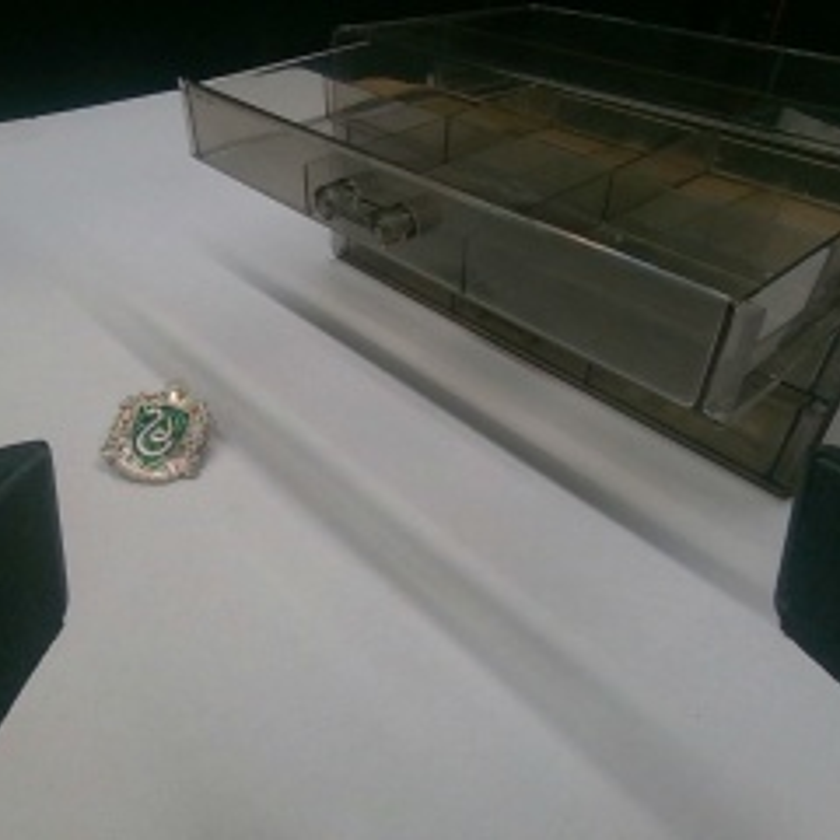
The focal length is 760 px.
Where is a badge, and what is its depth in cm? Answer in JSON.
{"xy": [159, 432], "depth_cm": 25.5}
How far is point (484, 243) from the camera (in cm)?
19.6
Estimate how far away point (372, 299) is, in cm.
35.4
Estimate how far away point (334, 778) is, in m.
0.17
